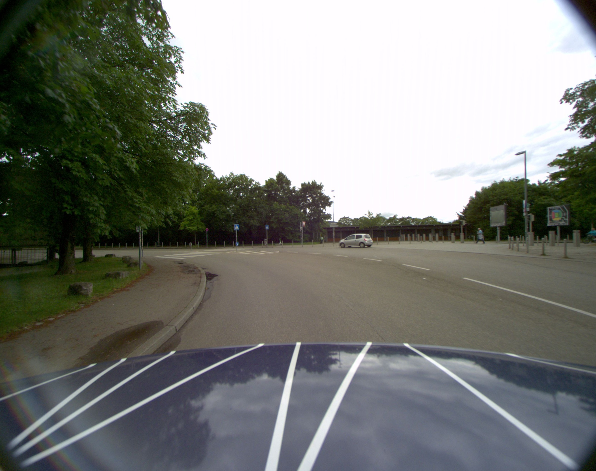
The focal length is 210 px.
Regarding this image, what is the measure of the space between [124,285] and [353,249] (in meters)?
16.7

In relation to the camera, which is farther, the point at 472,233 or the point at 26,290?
the point at 472,233

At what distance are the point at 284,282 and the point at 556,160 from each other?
31910mm

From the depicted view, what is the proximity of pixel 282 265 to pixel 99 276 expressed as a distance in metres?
7.85

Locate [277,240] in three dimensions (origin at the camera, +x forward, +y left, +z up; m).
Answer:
(44.29, 4.68, -0.57)

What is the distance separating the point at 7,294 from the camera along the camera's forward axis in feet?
18.8

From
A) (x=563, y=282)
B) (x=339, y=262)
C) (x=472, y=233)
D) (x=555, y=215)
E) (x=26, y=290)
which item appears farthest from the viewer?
(x=472, y=233)

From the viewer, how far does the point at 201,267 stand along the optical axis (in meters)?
13.1

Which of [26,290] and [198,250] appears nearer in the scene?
[26,290]

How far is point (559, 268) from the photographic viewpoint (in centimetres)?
780

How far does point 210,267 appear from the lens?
1305cm

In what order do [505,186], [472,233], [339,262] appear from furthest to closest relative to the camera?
[472,233] > [505,186] > [339,262]

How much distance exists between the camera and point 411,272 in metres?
8.08

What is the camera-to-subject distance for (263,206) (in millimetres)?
36196

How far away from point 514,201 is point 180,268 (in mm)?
48598

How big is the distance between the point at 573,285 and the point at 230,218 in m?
34.3

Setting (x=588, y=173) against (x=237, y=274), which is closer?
(x=237, y=274)

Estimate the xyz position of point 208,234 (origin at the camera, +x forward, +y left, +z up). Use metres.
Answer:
(44.28, 19.09, 0.74)

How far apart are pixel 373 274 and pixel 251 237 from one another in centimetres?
3839

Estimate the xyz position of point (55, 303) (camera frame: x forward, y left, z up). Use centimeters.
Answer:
(498, 579, -157)

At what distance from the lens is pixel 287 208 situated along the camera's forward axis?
37.4 metres

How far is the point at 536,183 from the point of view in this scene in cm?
3604

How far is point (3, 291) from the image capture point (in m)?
6.08
